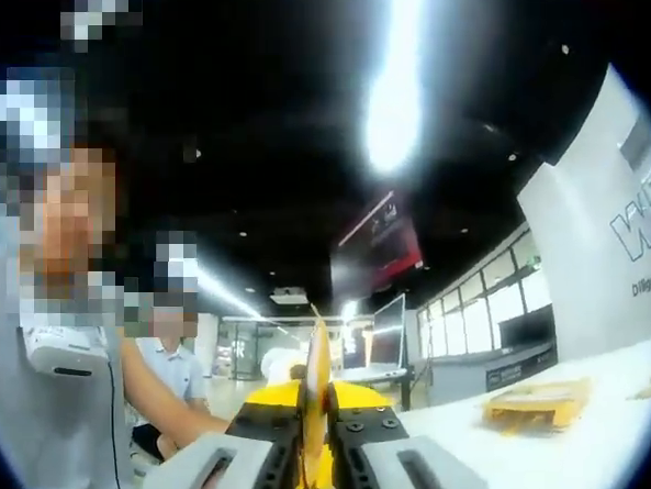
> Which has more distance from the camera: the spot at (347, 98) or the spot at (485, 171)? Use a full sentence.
Between the spot at (485, 171) and the spot at (347, 98), the more distant from the lens is the spot at (485, 171).
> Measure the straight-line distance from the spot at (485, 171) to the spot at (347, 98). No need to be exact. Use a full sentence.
The distance separating the spot at (485, 171) and the spot at (347, 98) is roughly 2.0 metres.
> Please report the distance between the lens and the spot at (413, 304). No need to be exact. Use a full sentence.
In this image, the depth of the spot at (413, 304) is roughly 5.5 metres.
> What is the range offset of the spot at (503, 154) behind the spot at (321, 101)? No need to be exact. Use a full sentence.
The distance from the camera to the spot at (503, 154) exceeds that to the spot at (321, 101) by 0.4 metres.
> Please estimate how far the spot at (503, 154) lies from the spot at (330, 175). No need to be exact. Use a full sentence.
The segment joining the spot at (503, 154) and the spot at (330, 175) has a length of 2.2 metres.
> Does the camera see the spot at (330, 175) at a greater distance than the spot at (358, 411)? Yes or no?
yes
